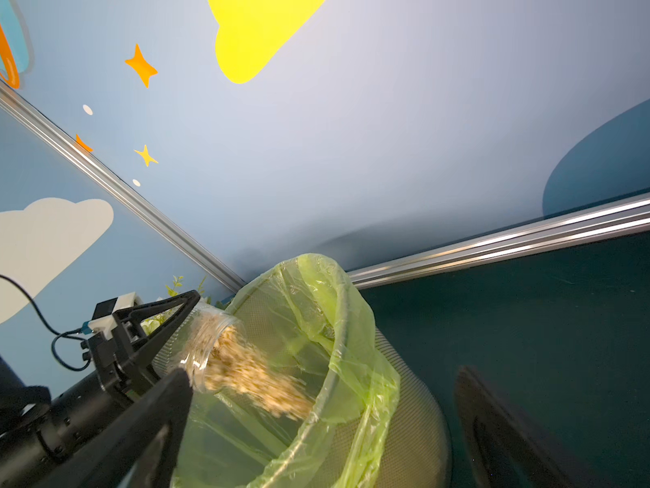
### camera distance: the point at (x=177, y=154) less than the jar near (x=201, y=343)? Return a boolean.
False

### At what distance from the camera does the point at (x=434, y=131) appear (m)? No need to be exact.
Approximately 0.38 m.

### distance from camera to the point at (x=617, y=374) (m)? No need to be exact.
Approximately 0.34 m.

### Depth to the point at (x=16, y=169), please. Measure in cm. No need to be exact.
Approximately 55 cm.

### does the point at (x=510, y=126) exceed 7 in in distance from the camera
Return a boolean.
True

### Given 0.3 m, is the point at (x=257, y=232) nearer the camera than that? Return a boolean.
False

